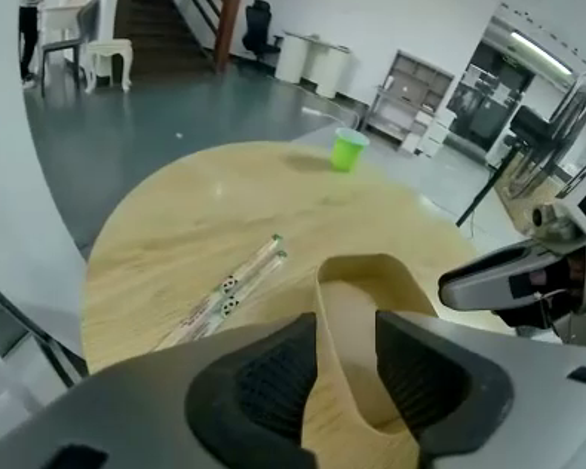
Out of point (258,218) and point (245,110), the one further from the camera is point (245,110).
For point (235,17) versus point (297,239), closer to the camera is point (297,239).
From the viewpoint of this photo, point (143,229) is twenty-five centimetres away.
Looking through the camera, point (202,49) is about two hundred thirty-eight centimetres away.
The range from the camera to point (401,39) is two hundred ten centimetres.
